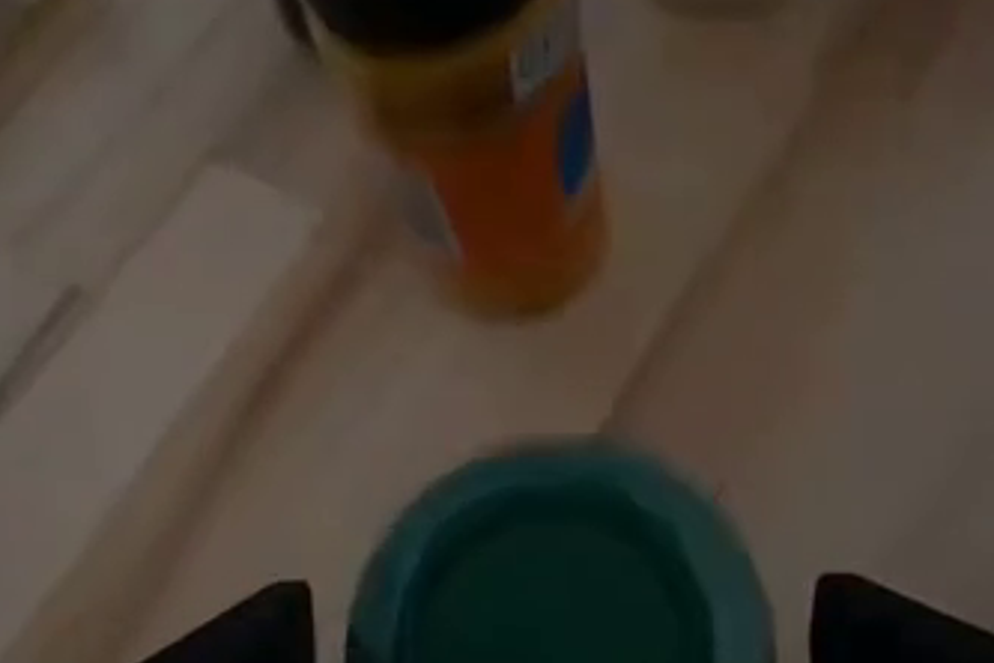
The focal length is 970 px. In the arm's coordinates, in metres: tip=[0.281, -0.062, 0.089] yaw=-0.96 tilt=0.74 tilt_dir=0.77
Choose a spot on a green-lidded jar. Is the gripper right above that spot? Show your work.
Green-lidded jar: pixel (556, 652)
Where the gripper would land: (564, 622)
Offset right in the picture ≈ 0.000 m
Offset up in the picture ≈ -0.005 m
Picture right, in the arm's axes = (cos(yaw), sin(yaw)) = (cos(-0.96), sin(-0.96)) = (0.574, -0.819)
Picture up, in the arm's axes = (-sin(yaw), cos(yaw)) = (0.819, 0.574)
Move = offset right * picture right + offset up * picture up = 0.000 * (0.574, -0.819) + (-0.005) * (0.819, 0.574) = (-0.004, -0.003) m
Goal = tip + move = (0.281, -0.062) + (-0.004, -0.003) = (0.277, -0.065) m
Length of the move = sqrt((-0.004)^2 + (-0.003)^2) = 0.005 m
Lined up (within 0.02 m)? 0.005 < 0.02, so yes
